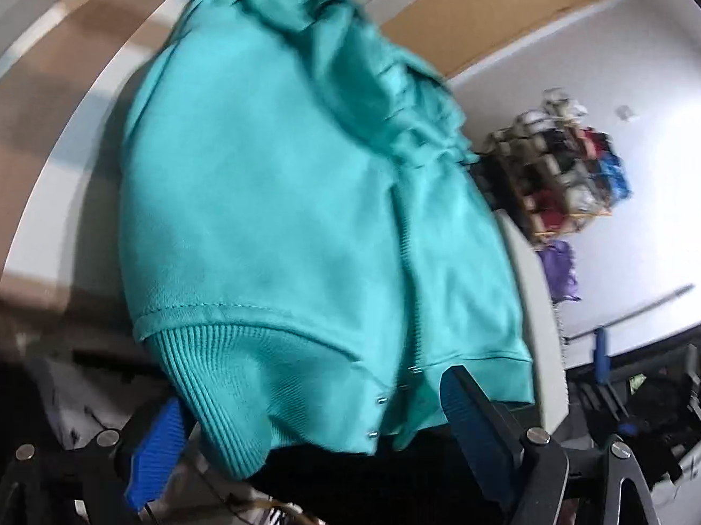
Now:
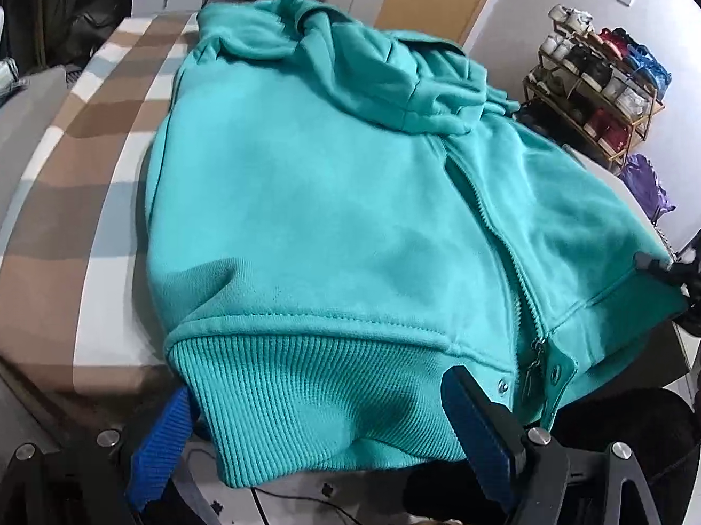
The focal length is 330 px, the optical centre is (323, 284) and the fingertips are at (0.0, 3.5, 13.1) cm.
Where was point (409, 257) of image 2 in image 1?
[332, 268]
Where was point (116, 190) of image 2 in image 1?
[92, 99]
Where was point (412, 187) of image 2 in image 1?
[355, 200]
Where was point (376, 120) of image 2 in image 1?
[348, 124]
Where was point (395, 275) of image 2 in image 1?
[315, 279]
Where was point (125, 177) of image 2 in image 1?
[105, 89]
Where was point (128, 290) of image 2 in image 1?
[76, 206]
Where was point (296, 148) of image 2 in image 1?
[272, 123]
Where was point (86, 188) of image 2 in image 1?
[65, 85]
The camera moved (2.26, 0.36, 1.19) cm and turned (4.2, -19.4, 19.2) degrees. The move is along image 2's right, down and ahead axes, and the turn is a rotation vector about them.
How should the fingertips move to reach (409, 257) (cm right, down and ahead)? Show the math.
In image 1: (332, 268)
Lens distortion: small
Without the rotation = (332, 268) rotated by (-4.2, 19.4, -19.2) degrees = (445, 270)
Parallax in x = 445 - 409 = 36 px
Pixels from centre = 445 - 323 = 122 px
Depth = (focal length * move right - pixels from centre * move ahead) / parallax = (330 * 2.26 - 122 * 1.19) / 36 = (745.8 - 145.18) / 36 = 600.62 / 36 = 16.7 cm
Right of the camera ~ 4.5 cm
Down from the camera ~ -1.4 cm
From the fingertips = (right, down, depth) - fingertips = (4.5, -1.4, 16.7) - (0.0, 3.5, 13.1) = (4.5, -4.9, 3.6) cm
Between the fingers? no
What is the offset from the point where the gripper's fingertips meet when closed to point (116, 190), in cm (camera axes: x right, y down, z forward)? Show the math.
In image 1: (92, 99)
Lens distortion: too large to triangulate
Depth by eye ~ 17.8 cm
Right of the camera ~ -13.5 cm
Down from the camera ~ -6.1 cm
From the fingertips = (right, down, depth) - fingertips = (-13.5, -6.1, 17.8) - (0.0, 3.5, 13.1) = (-13.5, -9.6, 4.7) cm
Between the fingers? no
